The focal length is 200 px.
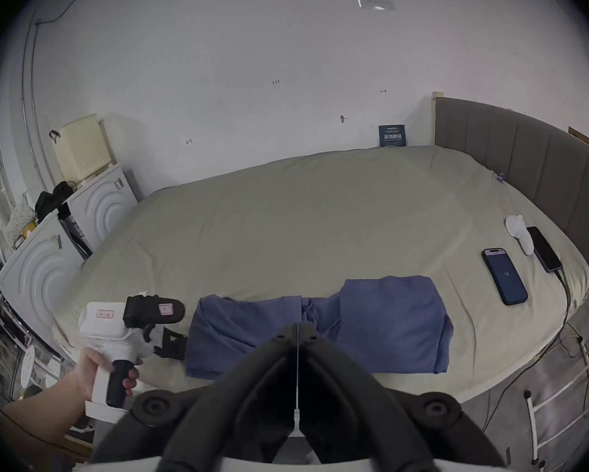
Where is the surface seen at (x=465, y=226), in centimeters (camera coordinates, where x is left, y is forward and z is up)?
(-43.5, 39.5, 2.5)

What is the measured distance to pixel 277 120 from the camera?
3.484 ft

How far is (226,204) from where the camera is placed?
755 mm

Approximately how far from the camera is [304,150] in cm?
116.2

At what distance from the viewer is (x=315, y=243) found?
1.548 feet

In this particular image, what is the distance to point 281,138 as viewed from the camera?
1122mm

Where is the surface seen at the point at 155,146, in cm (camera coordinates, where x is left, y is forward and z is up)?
(100.0, 113.9, 63.8)

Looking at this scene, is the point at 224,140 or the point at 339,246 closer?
the point at 339,246

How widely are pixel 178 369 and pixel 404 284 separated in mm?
409

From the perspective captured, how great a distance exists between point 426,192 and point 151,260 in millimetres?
906

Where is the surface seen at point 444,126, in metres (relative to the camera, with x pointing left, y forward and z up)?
(-0.825, 0.806, 0.608)

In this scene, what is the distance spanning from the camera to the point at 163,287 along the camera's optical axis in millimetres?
444

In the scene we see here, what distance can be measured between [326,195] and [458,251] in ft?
1.399

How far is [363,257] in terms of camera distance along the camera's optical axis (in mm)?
406

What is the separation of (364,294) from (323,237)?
8.75 inches

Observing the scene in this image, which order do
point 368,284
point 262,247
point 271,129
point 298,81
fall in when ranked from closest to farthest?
point 368,284, point 262,247, point 298,81, point 271,129

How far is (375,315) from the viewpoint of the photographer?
9.81 inches

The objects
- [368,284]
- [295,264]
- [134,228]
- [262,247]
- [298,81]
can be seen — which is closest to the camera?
[368,284]

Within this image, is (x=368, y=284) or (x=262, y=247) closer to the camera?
(x=368, y=284)

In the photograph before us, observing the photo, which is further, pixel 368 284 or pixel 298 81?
pixel 298 81

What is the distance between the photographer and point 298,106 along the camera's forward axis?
1007 millimetres

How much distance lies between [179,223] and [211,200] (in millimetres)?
183

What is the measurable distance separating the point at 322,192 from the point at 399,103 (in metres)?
0.876
